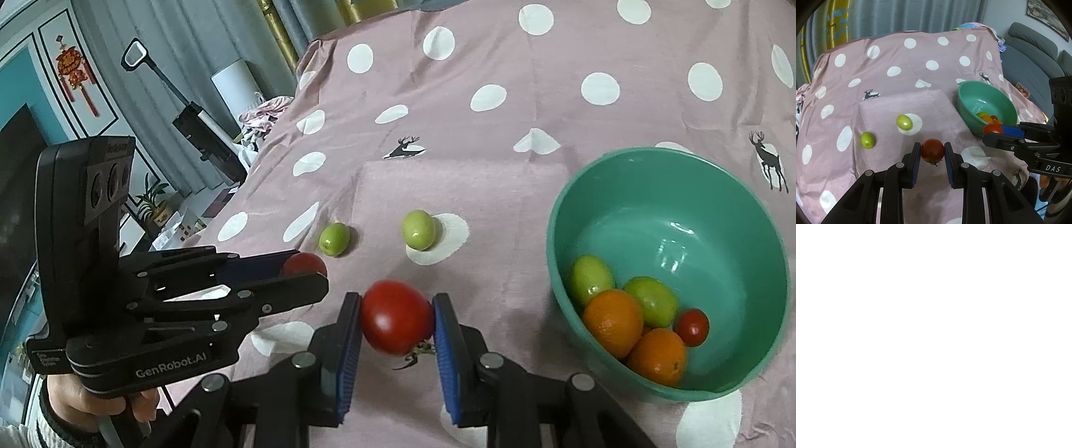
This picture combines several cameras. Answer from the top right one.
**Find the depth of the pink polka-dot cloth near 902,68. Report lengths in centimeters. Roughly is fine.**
46

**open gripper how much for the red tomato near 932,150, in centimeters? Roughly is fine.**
3

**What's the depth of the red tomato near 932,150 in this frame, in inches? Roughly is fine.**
4

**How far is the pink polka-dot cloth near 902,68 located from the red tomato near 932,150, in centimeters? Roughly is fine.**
46

